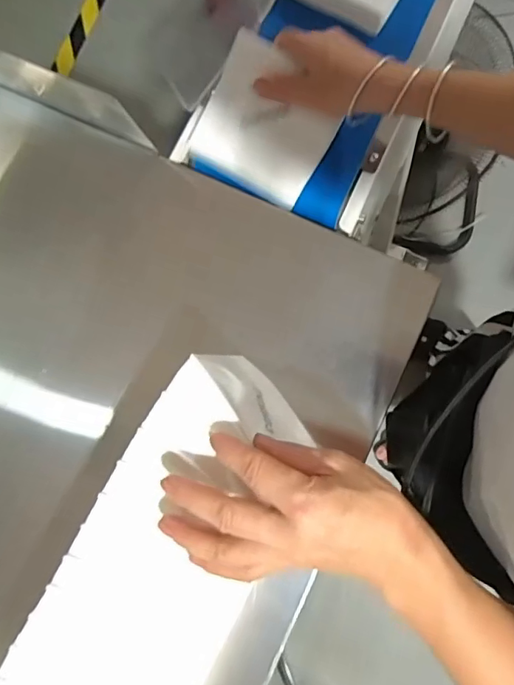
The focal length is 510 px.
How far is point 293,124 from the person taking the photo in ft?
1.49

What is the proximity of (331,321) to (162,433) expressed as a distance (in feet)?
0.61

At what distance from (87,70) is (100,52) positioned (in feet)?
0.22

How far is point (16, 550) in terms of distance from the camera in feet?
2.52

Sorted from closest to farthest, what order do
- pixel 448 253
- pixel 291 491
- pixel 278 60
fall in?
pixel 291 491 < pixel 278 60 < pixel 448 253

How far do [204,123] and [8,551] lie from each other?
616mm

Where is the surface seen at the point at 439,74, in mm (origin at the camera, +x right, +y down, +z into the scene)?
(147, -215, 366)

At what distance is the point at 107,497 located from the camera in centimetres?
36.4

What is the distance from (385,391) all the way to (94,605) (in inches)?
10.54

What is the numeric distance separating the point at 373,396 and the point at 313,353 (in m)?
0.07

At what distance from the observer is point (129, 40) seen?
63.27 inches

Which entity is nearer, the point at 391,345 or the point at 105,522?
the point at 105,522

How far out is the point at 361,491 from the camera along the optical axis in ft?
0.99

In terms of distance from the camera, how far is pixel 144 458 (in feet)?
1.19

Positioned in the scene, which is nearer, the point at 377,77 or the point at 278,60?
the point at 377,77

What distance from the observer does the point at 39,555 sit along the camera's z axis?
78.3 cm

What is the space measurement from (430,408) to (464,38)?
83.3 centimetres

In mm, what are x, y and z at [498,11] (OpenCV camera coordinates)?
(648, -889, 1184)

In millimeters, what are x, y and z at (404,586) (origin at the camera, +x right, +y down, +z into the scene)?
(93, 146, 307)

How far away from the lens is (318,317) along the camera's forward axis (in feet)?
1.53

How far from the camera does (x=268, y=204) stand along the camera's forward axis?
48.5cm

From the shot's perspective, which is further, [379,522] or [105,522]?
[105,522]

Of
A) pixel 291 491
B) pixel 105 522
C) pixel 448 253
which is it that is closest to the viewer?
pixel 291 491
